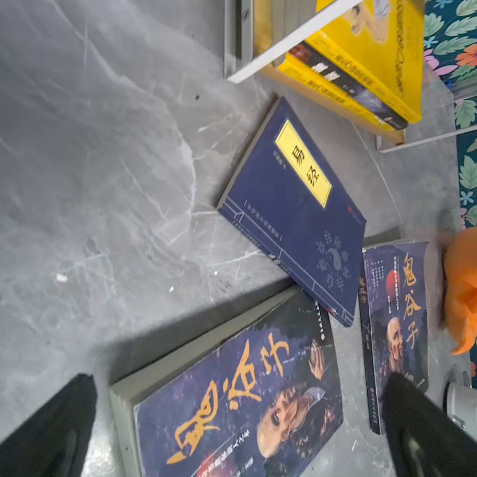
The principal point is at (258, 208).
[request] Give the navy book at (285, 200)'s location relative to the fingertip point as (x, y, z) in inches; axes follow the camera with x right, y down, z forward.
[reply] (1.7, -2.5, 7.9)
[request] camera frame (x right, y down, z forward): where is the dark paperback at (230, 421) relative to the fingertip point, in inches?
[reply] (-0.3, 3.5, 5.1)
